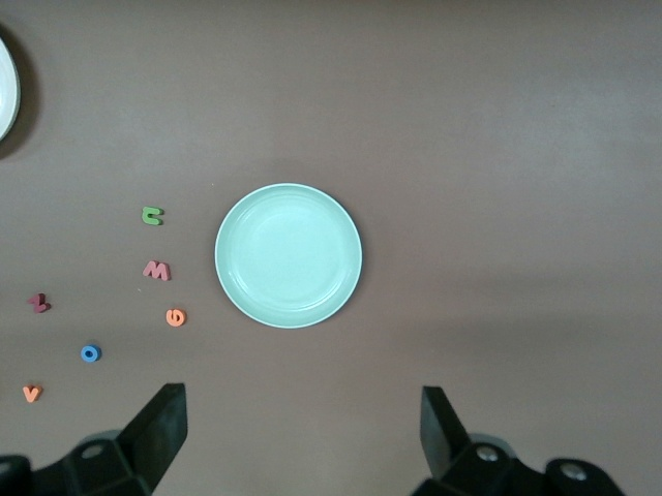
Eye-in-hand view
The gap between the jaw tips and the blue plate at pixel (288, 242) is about 0.401 m.
